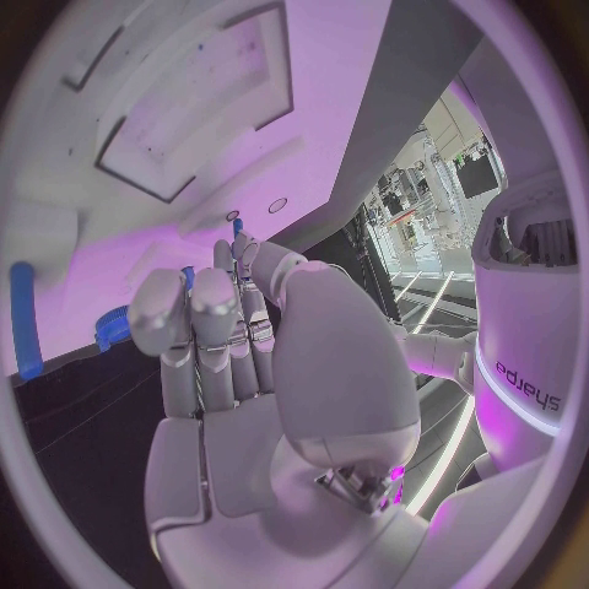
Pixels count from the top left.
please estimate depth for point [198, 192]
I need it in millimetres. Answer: I'd say 88 mm.
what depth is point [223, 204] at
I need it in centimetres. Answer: I'd estimate 11 cm.
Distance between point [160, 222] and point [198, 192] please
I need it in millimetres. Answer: approx 33 mm
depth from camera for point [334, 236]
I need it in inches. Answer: I'd estimate 27 in.
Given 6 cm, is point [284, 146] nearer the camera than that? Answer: no
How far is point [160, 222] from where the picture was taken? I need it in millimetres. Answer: The depth is 88 mm.
